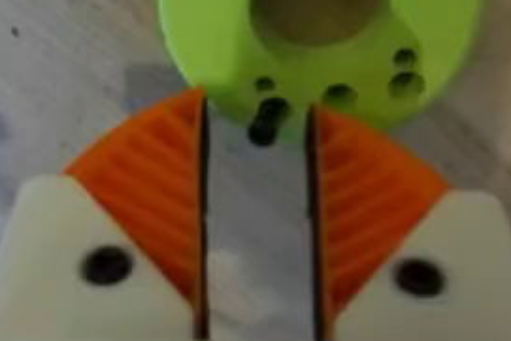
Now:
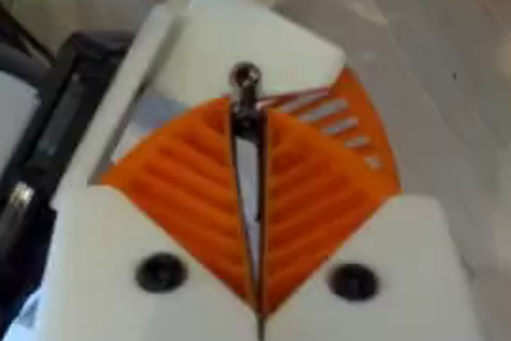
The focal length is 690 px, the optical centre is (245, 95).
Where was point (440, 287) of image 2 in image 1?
on the gripper
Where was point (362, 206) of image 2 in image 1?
on the gripper
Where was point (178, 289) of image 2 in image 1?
on the gripper
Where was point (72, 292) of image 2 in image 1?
on the gripper
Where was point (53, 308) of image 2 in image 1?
on the gripper
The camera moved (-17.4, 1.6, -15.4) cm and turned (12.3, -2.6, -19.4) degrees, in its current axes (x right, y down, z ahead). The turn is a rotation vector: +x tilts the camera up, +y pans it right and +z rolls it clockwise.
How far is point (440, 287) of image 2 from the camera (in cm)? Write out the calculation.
Same point in image 1: it moves with the camera, so can't triangulate
Depth: about 13.9 cm
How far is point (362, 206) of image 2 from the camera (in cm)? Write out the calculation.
Same point in image 1: it moves with the camera, so can't triangulate
Depth: about 16.3 cm
